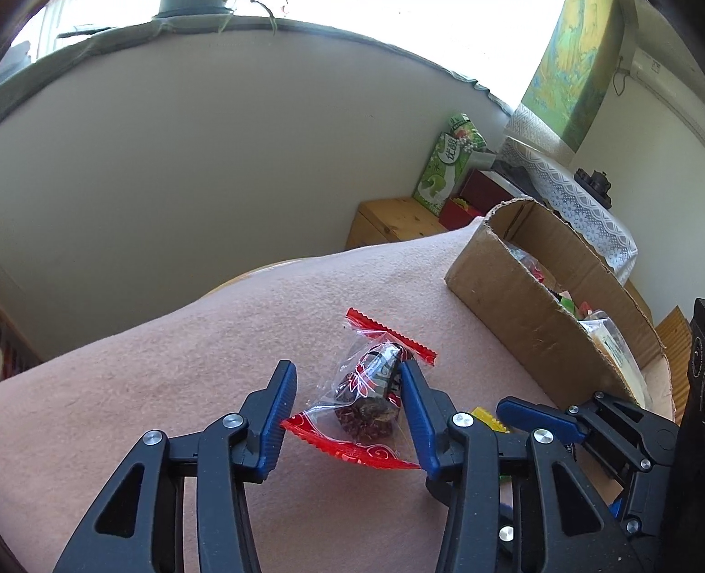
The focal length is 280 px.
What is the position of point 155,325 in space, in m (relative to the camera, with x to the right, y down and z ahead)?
(-0.111, 0.021, 0.129)

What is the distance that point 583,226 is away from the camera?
2.548 ft

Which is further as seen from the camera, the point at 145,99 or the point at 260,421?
the point at 145,99

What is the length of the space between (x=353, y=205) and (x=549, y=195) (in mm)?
800

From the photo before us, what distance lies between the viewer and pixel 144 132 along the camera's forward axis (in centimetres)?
29.7

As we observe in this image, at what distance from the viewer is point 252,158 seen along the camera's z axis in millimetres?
470

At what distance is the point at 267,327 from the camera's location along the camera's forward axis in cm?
14.9

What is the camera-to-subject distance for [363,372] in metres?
0.11

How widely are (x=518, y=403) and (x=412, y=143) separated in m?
0.72

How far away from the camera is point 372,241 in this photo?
30.16 inches

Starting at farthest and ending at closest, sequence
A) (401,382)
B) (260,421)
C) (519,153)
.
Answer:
1. (519,153)
2. (401,382)
3. (260,421)

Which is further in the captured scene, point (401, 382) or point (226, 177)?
point (226, 177)

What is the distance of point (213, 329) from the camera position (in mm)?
139

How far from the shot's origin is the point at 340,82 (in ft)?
1.45

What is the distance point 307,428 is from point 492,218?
19.0 cm

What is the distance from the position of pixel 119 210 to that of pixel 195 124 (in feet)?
0.66

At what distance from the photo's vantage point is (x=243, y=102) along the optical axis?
1.220 feet

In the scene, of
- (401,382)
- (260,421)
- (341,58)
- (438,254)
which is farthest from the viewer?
(341,58)

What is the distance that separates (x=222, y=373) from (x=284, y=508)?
72mm

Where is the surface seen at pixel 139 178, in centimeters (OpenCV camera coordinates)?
(-35.6, -18.6, 34.3)

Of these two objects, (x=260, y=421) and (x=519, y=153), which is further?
(x=519, y=153)

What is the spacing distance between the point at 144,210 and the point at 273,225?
30.6 centimetres

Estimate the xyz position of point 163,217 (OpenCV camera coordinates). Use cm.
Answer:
(-35.5, -13.3, 42.9)
